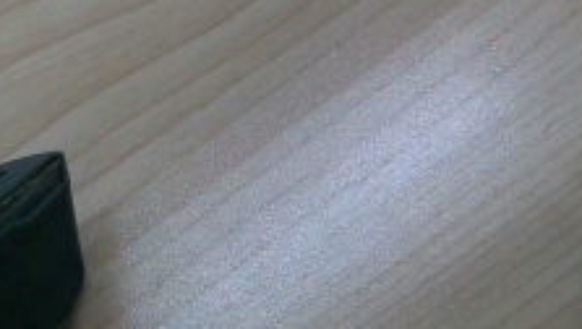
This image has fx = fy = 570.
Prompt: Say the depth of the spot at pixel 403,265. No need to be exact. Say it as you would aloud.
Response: Ten centimetres.

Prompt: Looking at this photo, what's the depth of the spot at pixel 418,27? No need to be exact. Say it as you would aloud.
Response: Twelve centimetres.

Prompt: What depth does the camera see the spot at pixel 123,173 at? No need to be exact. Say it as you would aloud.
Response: Eleven centimetres.

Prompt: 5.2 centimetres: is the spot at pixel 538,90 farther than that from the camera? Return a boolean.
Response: True

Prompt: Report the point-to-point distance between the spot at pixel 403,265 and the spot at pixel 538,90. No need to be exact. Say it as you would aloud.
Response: Five centimetres.

